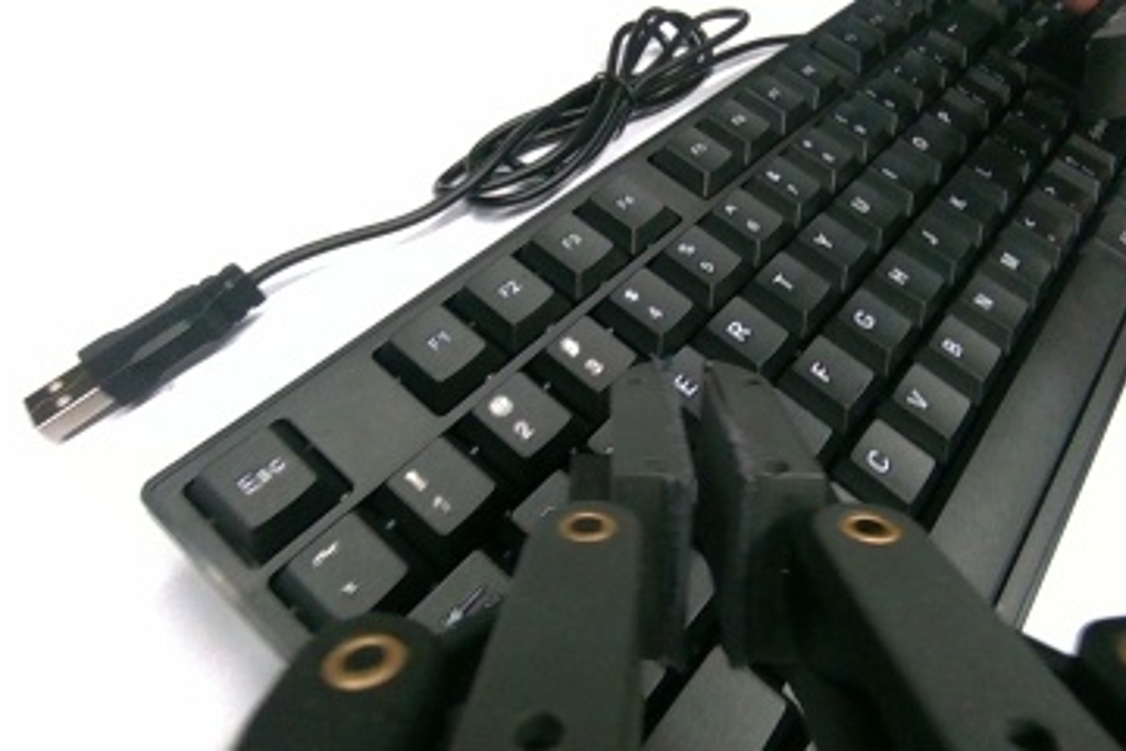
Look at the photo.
<question>If the usb plug at (145,352) swapped spots with whatever lies at the centre of the frame, would the centre item head left or right?</question>
<answer>Left.</answer>
<question>Suppose a robot drags the keyboard at (886,236) a little to the right. Relative to the image, is that toward the centre or away from the centre?</question>
<answer>Away from the centre.</answer>
<question>Is the left half of the image free of the usb plug at (145,352)?</question>
<answer>No.</answer>
